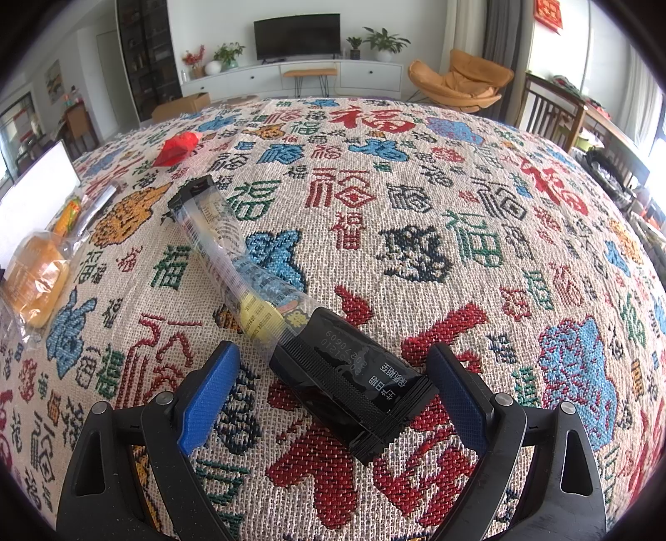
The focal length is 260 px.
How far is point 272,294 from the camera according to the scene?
12.2cm

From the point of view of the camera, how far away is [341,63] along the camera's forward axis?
1836 mm

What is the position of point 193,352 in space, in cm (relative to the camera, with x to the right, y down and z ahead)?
(-7.0, 4.0, 11.5)

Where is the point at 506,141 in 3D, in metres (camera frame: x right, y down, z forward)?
(0.289, -0.219, 0.303)

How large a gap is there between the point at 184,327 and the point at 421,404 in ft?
0.408

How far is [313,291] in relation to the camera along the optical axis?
13.9 centimetres

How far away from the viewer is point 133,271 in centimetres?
15.1

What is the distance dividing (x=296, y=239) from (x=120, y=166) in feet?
1.221

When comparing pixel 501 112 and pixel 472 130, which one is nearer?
pixel 472 130

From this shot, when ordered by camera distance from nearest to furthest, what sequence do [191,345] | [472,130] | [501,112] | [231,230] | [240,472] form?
[240,472]
[191,345]
[231,230]
[472,130]
[501,112]

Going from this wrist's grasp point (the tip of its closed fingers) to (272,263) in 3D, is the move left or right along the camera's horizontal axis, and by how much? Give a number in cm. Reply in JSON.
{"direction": "left", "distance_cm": 3.5}

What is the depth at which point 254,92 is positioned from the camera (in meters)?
2.085

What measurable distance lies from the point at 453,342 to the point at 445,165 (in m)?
0.188

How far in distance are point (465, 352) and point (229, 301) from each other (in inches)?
4.84

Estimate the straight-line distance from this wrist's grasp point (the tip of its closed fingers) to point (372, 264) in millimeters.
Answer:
54

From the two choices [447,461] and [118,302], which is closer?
[447,461]

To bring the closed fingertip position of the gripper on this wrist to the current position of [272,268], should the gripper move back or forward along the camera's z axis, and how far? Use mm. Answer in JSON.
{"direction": "forward", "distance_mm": 20}

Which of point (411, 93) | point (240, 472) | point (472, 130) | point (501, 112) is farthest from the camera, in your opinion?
point (411, 93)

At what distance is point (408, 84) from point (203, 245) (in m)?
2.702

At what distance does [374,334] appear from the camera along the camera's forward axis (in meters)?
0.123

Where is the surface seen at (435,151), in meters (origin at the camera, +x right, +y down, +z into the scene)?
(0.119, -0.139, 0.247)

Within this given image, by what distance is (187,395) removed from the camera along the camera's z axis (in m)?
0.068

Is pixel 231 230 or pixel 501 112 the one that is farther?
pixel 501 112

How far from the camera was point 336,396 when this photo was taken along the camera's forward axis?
0.297 feet

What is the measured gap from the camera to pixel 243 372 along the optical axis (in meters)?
0.111

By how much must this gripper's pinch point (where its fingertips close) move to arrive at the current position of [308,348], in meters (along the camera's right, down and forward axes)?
(-0.010, -0.007, -0.028)

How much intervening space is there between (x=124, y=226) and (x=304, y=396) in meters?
0.228
